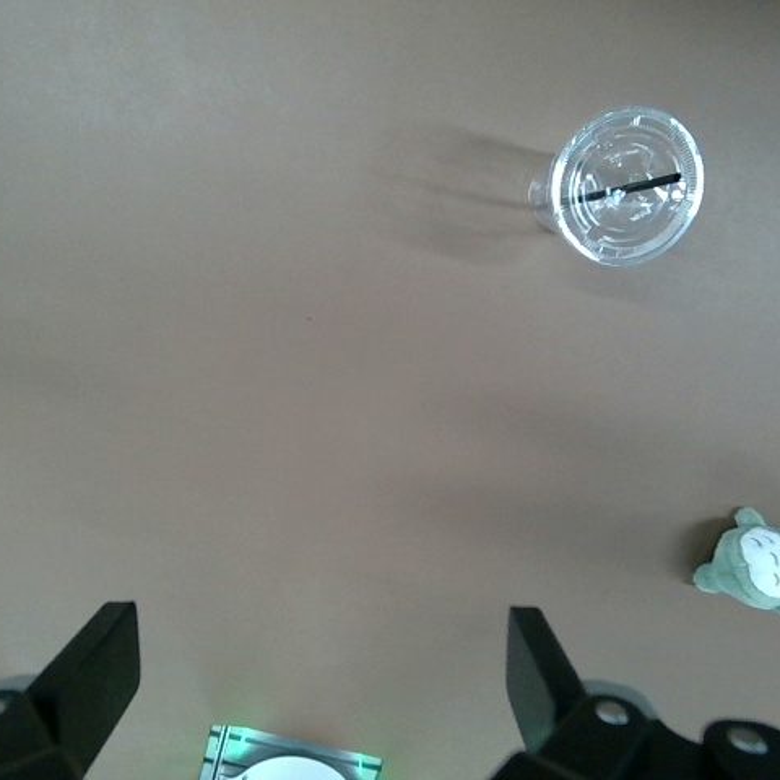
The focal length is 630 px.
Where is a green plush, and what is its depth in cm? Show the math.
Pixel: (762, 564)
Opposite edges: (748, 604), (774, 528)
Span in the image = sqrt((774 - 748)**2 + (604 - 528)**2) = 80 px
Real span ~ 7.6 cm
Distance = focal length * real span / span in the image = 630 * 7.6 / 80 = 59.9 cm
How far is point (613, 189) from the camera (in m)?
0.410
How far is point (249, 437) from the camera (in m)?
0.603
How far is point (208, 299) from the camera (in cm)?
56.6
